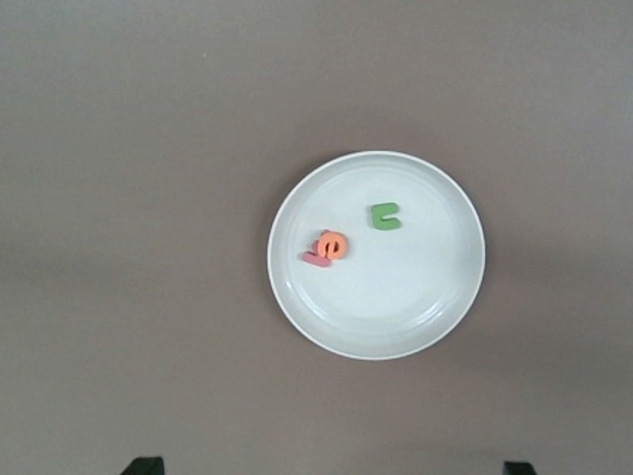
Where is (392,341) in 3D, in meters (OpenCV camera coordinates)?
(0.075, 0.102, 0.552)

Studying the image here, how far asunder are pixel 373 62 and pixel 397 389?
0.319 metres

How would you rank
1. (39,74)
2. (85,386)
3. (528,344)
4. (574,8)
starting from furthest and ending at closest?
(85,386), (528,344), (39,74), (574,8)

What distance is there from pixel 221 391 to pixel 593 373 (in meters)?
0.386

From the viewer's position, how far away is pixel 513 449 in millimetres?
589

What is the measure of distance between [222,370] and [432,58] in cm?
35.9

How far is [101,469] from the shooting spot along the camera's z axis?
619mm

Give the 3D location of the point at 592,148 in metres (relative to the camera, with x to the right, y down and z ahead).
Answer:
(0.253, -0.082, 0.506)

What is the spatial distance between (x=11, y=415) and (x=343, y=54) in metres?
0.487

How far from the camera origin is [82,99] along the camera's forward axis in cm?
52.0

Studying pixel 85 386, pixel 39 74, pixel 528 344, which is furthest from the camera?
pixel 85 386

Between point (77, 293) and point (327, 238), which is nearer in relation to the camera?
point (327, 238)

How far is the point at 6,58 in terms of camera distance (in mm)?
515

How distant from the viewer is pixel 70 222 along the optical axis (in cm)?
54.9

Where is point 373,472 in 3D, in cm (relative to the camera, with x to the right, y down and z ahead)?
(6.2, 25.5, 60.4)

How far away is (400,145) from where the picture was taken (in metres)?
0.515

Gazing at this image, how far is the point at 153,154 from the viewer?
0.529 metres

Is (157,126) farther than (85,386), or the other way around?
(85,386)

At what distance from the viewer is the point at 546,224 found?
0.525 m

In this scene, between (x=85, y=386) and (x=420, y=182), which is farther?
(x=85, y=386)

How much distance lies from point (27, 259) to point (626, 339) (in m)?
0.591

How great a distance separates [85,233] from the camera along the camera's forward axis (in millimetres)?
551
